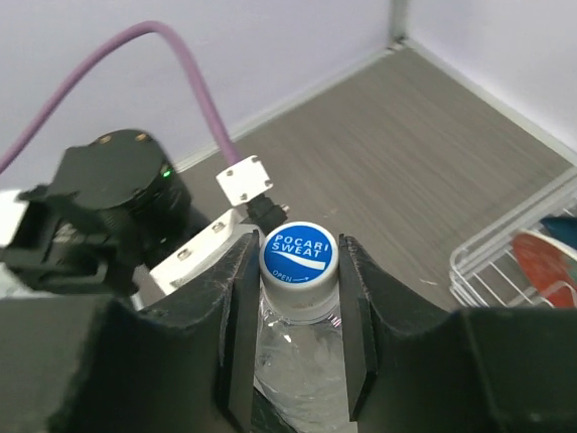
The white bottle cap is approximately 0.019m in width.
Based on the photo, the length of the white bottle cap is estimated at 0.034m.
